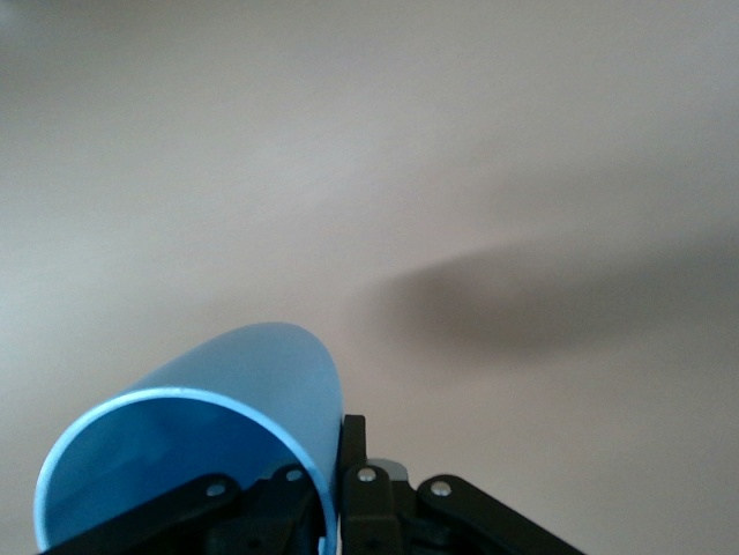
**Which is at a greater distance from the camera, pixel (715, 115) or pixel (463, 404)?**
Pixel (463, 404)

**Where along the depth axis is pixel (485, 508), counting from the camera (millimetres)?**
103 mm

**Tell me if pixel (262, 320) is beyond 800 mm from the camera. Yes or no?**
No

**How far into the scene is pixel (460, 250), counting from the camera (millimetres)?**
298 mm

**Judging from the image, how far is pixel (715, 115) from pixel (322, 214) (millimetres)?**
240 mm

**Would you say pixel (322, 214) sits under 220 mm away from the camera? Yes or no?**
No

**I'd like the distance from the camera to pixel (157, 332). Report lengths in millimetres.**
373 mm

